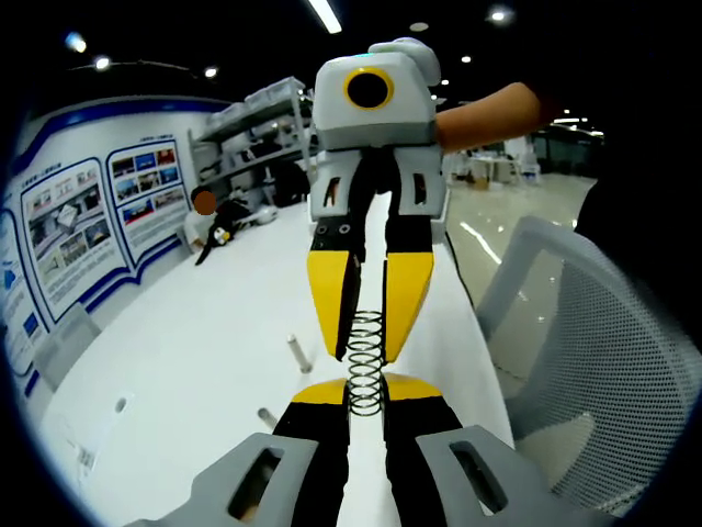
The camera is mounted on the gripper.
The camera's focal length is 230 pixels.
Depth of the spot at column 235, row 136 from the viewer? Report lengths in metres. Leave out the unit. 2.64
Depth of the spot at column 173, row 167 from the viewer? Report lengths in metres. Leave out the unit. 1.76
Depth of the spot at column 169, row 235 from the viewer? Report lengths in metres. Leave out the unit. 1.79
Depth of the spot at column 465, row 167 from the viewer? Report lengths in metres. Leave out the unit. 4.67
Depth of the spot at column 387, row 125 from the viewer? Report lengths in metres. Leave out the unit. 0.12
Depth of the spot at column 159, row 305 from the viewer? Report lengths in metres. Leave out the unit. 0.55
